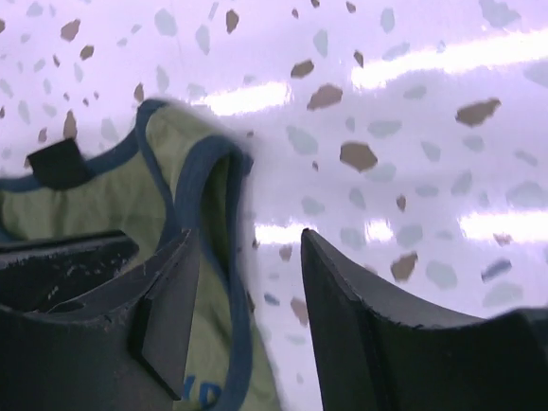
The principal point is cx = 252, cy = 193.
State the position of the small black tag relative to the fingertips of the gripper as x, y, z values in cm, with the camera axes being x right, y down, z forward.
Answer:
(-14.8, -3.7, 13.5)
